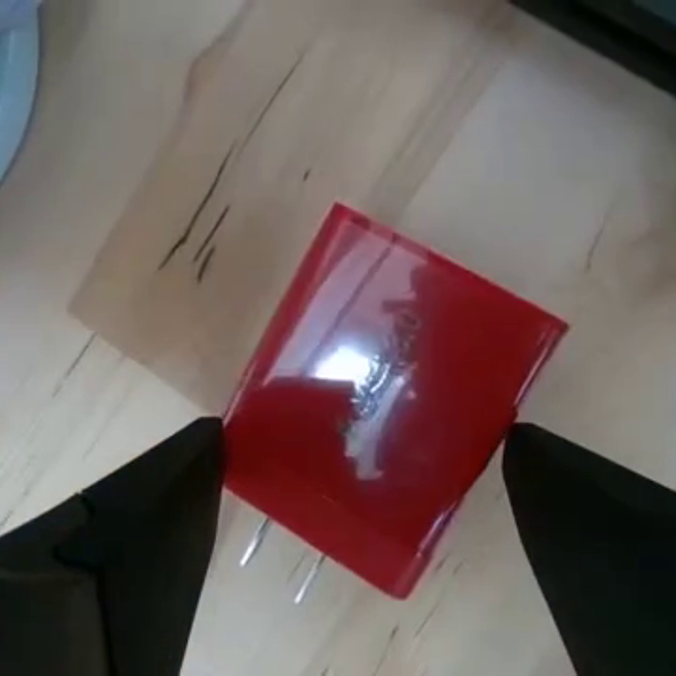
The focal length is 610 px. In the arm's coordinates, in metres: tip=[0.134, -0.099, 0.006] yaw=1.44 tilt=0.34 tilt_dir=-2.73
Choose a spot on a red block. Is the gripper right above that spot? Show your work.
Red block: at (393, 406)
Spot straight below the gripper: (367, 444)
Offset right in the image ≈ 0.005 m
Offset up in the image ≈ 0.008 m
Image right, in the arm's axes = (cos(yaw), sin(yaw)) = (cos(1.44), sin(1.44)) = (0.130, 0.991)
Image up, in the arm's axes = (-sin(yaw), cos(yaw)) = (-0.991, 0.130)
Move = offset right * image right + offset up * image up = 0.005 * (0.130, 0.991) + 0.008 * (-0.991, 0.130) = (-0.007, 0.006) m
New position = tip + move = (0.134, -0.099) + (-0.007, 0.006) = (0.127, -0.093) m
Length of the move = sqrt((-0.007)^2 + 0.006^2) = 0.009 m
Lined up (within 0.02 m)? 0.009 < 0.02, so yes
